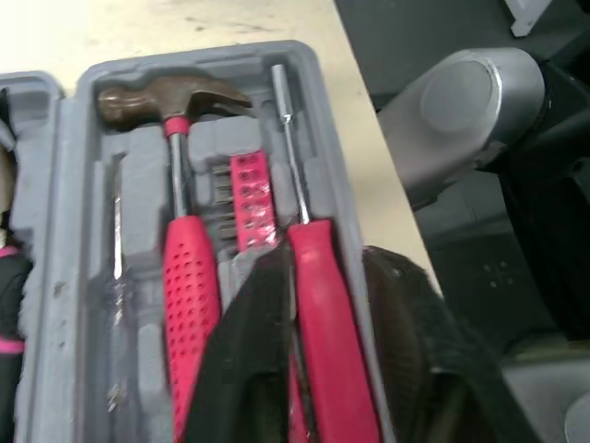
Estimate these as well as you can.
depth reading for the spot at pixel (379,192) (cm) = 17.7
the spot at pixel (320,156) depth estimate (cm) = 16.6
nearest to cam (the driver at (323,314)|the spot at pixel (529,25)) = driver at (323,314)
further back: the spot at pixel (248,284) or the spot at pixel (58,242) = spot at pixel (58,242)
